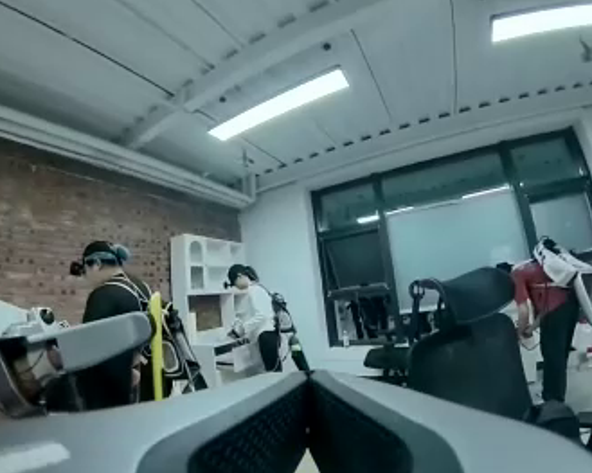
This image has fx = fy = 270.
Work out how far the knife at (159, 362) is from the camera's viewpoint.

The depth of the knife at (159, 362) is 20.6 cm.

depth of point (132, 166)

Point (132, 166) appears at a camera distance of 235.1 cm.

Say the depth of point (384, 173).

The camera is separated from point (384, 173) by 347.2 cm.

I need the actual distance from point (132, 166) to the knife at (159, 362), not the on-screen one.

Point (132, 166) and the knife at (159, 362) sit about 270.5 cm from each other.

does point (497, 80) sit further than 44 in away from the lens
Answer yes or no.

Yes

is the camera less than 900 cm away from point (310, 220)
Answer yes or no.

Yes

